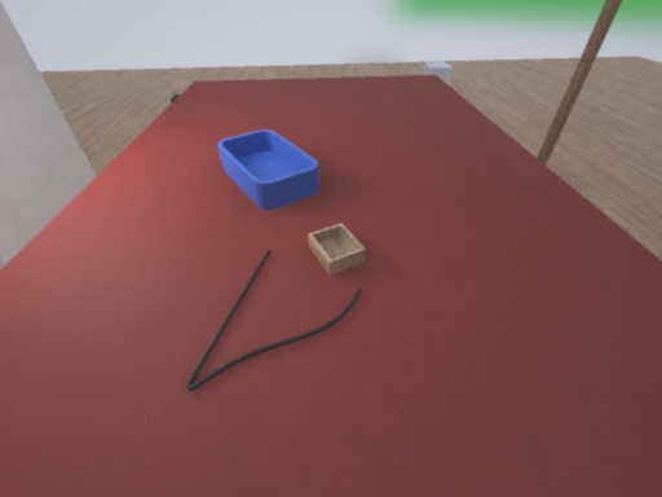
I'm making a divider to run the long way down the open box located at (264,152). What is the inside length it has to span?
about 23 cm
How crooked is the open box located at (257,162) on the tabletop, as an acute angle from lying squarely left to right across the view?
about 56 degrees
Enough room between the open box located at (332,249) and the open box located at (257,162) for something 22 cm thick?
no
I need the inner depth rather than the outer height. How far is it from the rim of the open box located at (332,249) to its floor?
about 2 cm
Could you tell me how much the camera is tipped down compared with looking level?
about 41 degrees
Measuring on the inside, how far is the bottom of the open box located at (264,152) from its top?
about 5 cm
